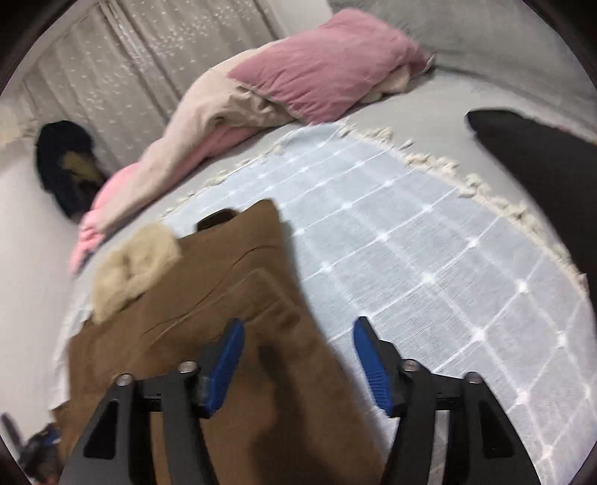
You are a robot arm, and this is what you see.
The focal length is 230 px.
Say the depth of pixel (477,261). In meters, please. 0.171
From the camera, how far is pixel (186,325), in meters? 0.201
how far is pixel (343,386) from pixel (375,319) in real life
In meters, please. 0.072
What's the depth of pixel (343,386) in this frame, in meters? 0.127
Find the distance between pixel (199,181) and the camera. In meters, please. 0.561
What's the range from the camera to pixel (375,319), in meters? 0.182
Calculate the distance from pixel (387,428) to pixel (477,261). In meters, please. 0.167
